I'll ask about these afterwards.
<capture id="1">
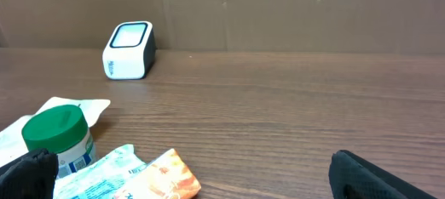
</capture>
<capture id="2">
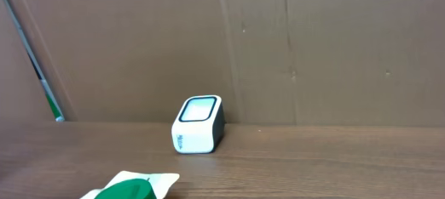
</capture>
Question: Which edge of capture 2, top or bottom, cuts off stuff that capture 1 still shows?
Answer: bottom

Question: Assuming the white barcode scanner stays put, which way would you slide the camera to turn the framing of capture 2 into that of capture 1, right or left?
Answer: right

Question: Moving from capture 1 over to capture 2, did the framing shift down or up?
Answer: up

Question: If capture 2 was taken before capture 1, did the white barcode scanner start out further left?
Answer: no

